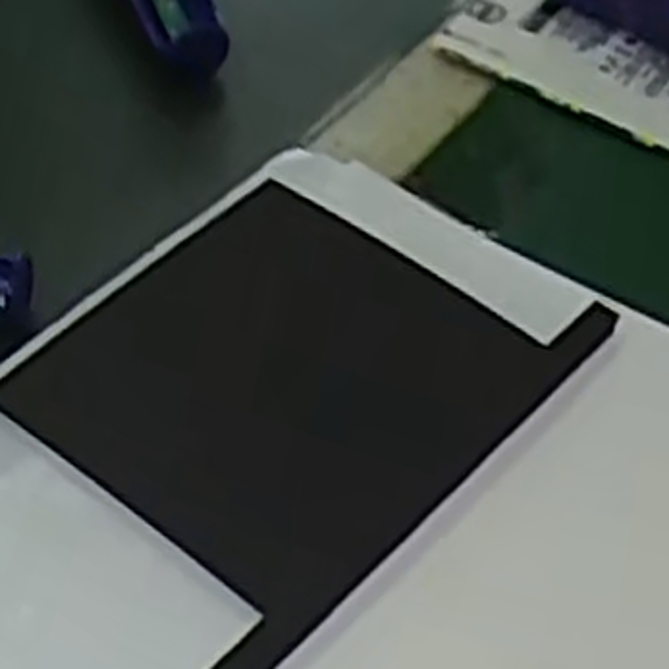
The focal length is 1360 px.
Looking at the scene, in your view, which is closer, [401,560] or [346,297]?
[401,560]

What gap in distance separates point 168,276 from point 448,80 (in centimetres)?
16.1

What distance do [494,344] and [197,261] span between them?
10.9cm

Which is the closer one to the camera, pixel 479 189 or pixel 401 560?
pixel 401 560

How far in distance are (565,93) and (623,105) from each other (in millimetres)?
24

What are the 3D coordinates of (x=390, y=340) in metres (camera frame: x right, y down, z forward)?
(0.019, 0.002, 0.480)

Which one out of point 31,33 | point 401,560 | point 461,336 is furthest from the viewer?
point 31,33

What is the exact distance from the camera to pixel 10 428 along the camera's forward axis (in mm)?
425

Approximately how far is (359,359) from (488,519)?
8.4cm

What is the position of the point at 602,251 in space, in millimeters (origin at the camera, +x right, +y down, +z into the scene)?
(104, -32, 543)

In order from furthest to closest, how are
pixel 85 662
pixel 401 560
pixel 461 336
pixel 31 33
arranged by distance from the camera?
pixel 31 33
pixel 461 336
pixel 401 560
pixel 85 662

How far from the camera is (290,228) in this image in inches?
19.42

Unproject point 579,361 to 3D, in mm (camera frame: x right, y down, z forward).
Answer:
(82, 9, 462)

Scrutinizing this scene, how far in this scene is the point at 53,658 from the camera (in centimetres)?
37.5

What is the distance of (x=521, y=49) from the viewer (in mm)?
583

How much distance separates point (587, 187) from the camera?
21.42 inches

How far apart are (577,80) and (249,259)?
0.580ft

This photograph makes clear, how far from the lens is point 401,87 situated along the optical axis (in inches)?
22.35

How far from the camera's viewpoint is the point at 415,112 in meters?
0.551

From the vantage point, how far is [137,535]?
0.403 metres

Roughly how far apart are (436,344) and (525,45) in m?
0.172

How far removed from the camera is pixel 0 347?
0.469 meters

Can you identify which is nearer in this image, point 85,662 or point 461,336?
point 85,662
